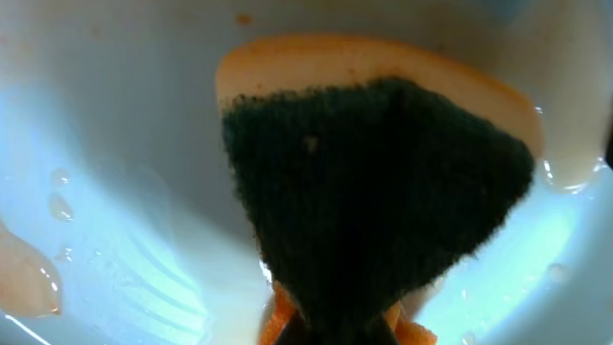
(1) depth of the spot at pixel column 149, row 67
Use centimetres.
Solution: 8.5
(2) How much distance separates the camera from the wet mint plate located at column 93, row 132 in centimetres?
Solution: 9.1
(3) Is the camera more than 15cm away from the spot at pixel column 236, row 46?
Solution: No.
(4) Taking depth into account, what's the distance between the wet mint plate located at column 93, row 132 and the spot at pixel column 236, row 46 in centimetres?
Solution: 3.8
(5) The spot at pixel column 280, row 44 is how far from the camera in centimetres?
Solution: 8.3
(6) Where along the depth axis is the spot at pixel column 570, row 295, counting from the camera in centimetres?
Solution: 11.0
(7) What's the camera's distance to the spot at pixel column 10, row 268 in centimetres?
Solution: 10.5
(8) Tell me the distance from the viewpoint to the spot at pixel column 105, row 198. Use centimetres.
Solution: 9.8
